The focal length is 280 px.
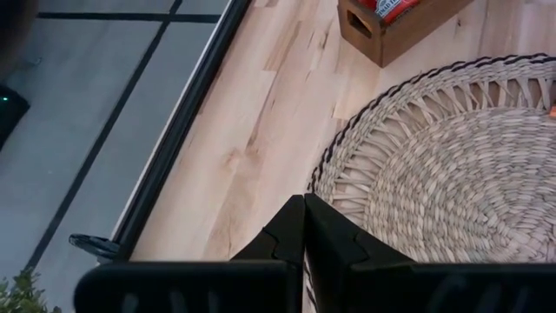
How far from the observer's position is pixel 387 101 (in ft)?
1.007

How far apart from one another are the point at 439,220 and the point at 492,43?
20.7 centimetres

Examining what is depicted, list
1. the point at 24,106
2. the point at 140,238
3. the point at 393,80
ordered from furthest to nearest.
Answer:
the point at 24,106 > the point at 140,238 > the point at 393,80

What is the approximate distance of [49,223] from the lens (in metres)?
1.599

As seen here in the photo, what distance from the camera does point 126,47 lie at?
1.993m

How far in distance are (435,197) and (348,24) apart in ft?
0.713

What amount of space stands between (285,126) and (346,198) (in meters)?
0.116

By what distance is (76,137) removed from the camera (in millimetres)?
1802

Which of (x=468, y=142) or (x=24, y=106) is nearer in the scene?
(x=468, y=142)

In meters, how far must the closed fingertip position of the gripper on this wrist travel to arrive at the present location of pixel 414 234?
0.187

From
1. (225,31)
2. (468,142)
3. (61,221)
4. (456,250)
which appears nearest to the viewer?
(456,250)

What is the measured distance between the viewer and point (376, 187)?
27.8 cm

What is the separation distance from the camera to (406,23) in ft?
0.972

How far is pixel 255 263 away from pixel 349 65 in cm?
34.9

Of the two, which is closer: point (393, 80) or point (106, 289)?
point (106, 289)

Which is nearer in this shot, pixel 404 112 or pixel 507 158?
pixel 507 158

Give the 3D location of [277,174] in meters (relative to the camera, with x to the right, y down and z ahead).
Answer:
(-0.003, 0.017, 0.322)

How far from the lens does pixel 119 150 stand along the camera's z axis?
1.639m

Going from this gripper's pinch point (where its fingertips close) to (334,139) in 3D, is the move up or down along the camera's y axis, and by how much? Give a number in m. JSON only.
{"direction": "up", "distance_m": 0.041}

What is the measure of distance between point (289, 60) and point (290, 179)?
17.0cm

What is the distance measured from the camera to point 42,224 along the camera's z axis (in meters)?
1.612

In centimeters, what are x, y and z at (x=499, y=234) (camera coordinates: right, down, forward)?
(18.2, 6.3, 23.1)

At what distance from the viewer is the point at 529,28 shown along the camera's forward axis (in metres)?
0.295

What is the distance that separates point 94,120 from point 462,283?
216.7cm

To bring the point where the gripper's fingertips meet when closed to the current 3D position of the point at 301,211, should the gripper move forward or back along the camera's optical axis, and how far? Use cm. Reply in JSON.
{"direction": "back", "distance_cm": 2.1}

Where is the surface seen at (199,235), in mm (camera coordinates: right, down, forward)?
(-92, 88, 324)

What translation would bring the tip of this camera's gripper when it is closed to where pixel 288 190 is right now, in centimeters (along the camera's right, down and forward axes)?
(0.0, 1.6, 20.1)
